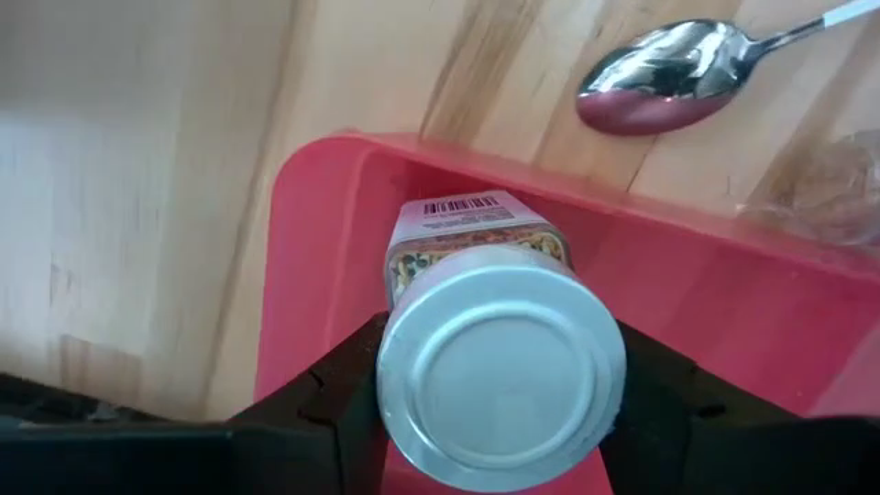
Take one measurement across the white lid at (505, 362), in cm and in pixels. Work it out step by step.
Actual size ~ 4.2 cm
Edge pixels: (410, 458), (582, 286)
Size in the image = sqrt((582 - 410)**2 + (458 - 286)**2) = 243 px
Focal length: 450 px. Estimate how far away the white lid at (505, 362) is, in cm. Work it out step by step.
Depth = focal length * actual size / size in the image = 450 * 4.2 / 243 = 7.8 cm
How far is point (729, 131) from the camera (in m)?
0.165
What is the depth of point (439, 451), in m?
0.078
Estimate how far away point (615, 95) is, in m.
0.156
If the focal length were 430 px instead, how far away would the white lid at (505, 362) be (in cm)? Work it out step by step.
Depth = focal length * actual size / size in the image = 430 * 4.2 / 243 = 7.4 cm
